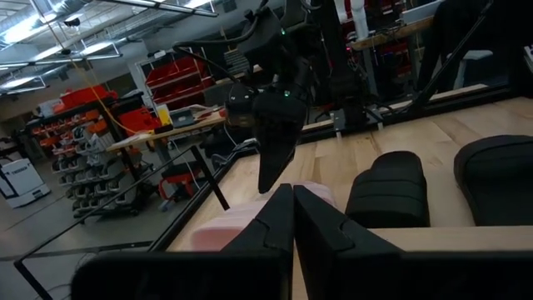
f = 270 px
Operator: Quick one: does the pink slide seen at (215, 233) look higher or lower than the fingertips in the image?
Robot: lower
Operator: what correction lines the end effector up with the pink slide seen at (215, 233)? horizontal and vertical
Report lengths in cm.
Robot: 6.7cm left, 12.4cm down
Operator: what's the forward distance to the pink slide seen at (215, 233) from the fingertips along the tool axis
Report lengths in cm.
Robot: approx. 14.3cm
